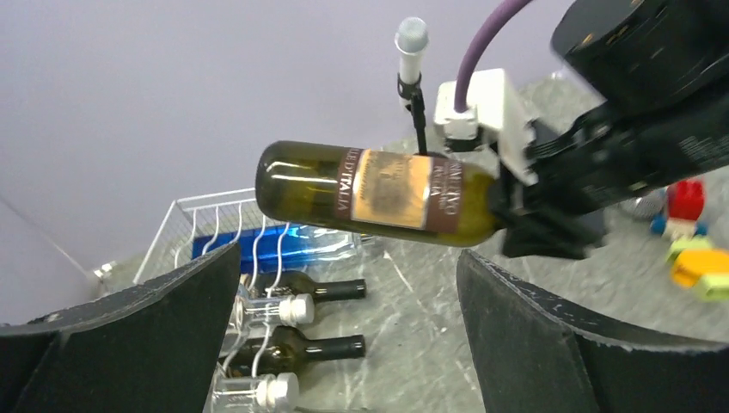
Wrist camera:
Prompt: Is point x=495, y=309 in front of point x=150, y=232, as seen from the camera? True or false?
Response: true

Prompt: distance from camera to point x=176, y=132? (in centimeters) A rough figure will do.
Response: about 67 cm

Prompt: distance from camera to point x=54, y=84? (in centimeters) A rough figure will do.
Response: about 55 cm

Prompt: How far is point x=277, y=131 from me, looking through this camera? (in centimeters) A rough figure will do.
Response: about 74 cm

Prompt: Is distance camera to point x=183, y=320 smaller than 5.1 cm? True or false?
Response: false

